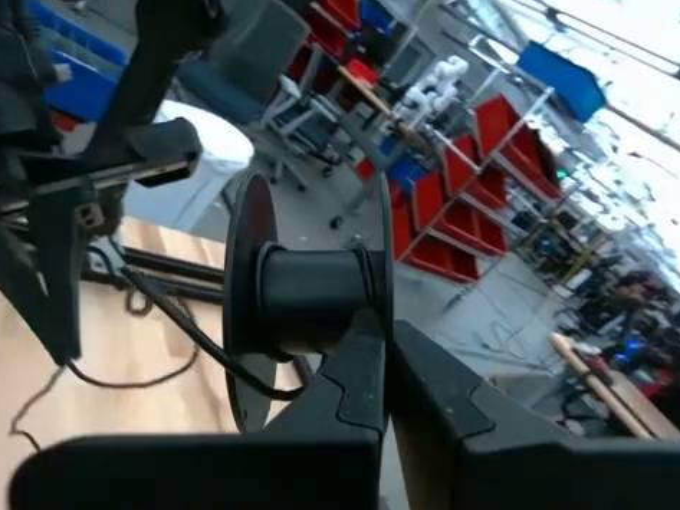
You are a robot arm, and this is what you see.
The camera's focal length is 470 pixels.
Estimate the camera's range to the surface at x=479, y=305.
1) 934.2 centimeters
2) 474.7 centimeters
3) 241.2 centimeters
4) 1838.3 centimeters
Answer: 2
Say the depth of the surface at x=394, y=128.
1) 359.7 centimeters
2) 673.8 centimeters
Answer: 1
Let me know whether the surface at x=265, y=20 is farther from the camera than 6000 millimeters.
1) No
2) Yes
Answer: 1
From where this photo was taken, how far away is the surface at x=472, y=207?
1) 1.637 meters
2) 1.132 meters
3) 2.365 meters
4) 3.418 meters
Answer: 4
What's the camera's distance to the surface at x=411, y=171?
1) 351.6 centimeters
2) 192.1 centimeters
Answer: 1
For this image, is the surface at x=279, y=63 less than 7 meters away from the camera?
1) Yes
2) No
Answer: 1
